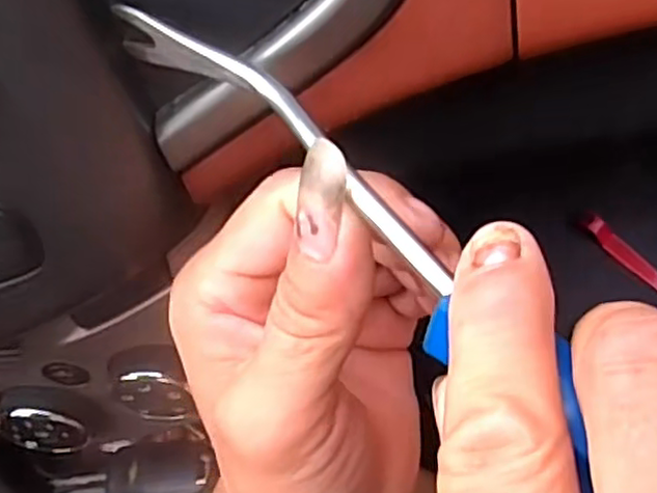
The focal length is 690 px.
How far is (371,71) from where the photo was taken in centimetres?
19.1

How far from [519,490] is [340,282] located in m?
0.077

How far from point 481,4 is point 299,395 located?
4.23 inches

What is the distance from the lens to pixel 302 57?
18.7cm

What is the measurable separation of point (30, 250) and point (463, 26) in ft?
0.442

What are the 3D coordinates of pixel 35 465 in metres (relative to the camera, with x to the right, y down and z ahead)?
(-0.165, 0.133, 0.453)

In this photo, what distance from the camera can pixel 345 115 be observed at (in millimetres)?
204

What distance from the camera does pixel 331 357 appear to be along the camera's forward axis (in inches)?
6.72

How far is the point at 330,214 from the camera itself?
6.27 inches

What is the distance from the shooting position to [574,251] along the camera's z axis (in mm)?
665

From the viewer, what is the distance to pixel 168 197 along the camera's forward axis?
0.223m

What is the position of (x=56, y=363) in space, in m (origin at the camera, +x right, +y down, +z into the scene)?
(-0.116, 0.055, 0.346)

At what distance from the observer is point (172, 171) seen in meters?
0.216

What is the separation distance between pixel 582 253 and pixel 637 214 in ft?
0.229

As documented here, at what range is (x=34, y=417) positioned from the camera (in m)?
0.364

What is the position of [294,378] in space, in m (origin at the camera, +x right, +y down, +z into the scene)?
(-0.007, 0.032, 0.170)

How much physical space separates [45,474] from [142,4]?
0.355 meters
